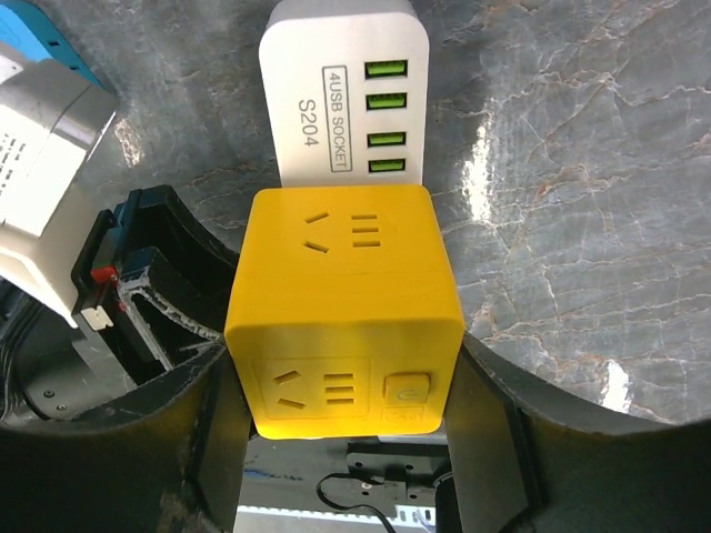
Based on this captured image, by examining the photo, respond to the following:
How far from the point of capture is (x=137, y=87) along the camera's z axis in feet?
0.713

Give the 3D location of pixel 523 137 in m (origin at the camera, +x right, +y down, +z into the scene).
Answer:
(0.079, -0.061, 0.202)

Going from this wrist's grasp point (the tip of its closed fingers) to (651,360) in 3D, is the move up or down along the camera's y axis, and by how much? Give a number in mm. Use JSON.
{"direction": "down", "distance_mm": 35}

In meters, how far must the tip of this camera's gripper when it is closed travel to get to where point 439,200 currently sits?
0.105

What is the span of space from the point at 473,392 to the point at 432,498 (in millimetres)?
309

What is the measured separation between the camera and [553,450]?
61mm

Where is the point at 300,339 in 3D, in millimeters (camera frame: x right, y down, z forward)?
(-13, 18, 108)

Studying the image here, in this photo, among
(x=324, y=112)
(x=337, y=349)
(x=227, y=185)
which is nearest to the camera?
(x=337, y=349)

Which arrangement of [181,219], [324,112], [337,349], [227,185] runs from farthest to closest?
[227,185] > [181,219] > [324,112] > [337,349]

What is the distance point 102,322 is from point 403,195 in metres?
0.107

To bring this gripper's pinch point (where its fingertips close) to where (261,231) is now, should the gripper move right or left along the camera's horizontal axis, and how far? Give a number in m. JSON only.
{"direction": "left", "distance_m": 0.025}

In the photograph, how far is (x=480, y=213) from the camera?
22.5 centimetres

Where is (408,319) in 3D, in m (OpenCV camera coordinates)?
(0.013, 0.012, 0.105)

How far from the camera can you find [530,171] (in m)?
0.209

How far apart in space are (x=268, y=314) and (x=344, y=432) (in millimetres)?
51

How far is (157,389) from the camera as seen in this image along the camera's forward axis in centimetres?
8.9

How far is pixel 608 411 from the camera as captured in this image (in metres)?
0.075

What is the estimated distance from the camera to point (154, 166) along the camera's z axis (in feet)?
0.787

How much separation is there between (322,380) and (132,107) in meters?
0.188

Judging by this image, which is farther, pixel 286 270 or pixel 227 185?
pixel 227 185

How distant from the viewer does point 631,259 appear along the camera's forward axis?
22.6 cm

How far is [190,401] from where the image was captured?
0.085m

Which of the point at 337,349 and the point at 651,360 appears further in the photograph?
the point at 651,360

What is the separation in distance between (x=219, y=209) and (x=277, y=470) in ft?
0.814

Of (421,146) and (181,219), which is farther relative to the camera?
(181,219)

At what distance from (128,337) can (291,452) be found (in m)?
0.244

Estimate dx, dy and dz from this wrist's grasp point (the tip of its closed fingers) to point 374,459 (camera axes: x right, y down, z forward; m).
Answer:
(0.019, 0.132, 0.197)
